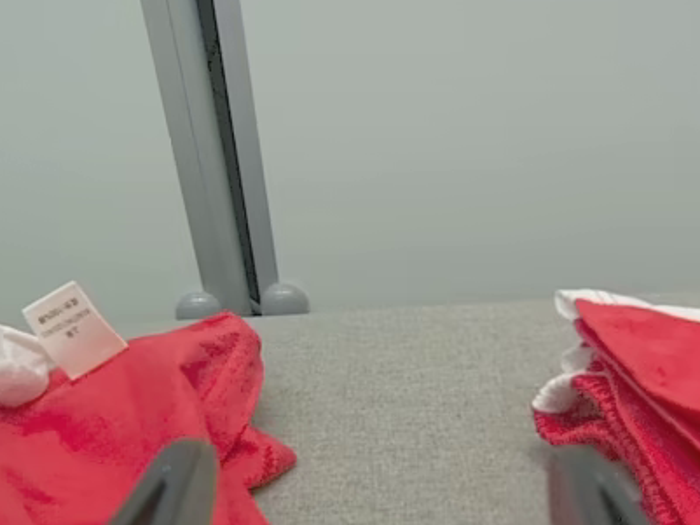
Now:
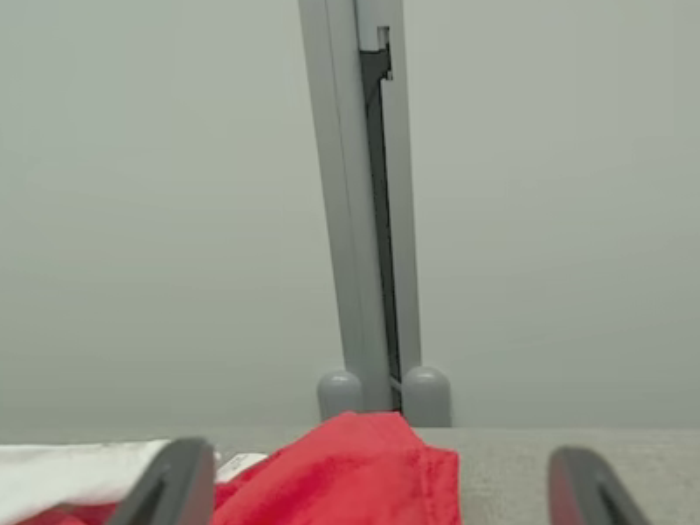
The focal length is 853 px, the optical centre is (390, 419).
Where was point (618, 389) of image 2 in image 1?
[471, 296]
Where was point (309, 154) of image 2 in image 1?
[146, 68]
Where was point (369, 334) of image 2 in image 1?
[224, 252]
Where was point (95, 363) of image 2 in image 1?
out of view
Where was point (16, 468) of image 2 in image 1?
out of view
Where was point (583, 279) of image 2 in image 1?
[429, 187]
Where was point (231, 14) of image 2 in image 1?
out of view
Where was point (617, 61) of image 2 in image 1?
out of view
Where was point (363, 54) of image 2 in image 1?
out of view
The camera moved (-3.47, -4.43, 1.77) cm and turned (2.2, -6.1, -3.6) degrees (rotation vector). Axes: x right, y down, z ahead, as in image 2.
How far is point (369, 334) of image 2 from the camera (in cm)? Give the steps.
Match in image 1: (224, 252)
Lens distortion: small
Without the rotation = (224, 252) rotated by (-2.2, 6.1, 3.6) degrees = (327, 281)
Parallax in y = 281 - 334 = -53 px
Pixels from centre = 281 - 419 = -138 px
Depth = (focal length * move down - pixels from centre * move ahead) / parallax = (853 * (-4.43) - (-138) * 1.77) / (-53) = (-3778.79 - (-244.26)) / (-53) = -3534.53 / (-53) = 66.7 cm
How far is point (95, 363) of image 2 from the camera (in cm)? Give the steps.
Match in image 1: out of view, so can't triangulate
Depth: about 72.1 cm
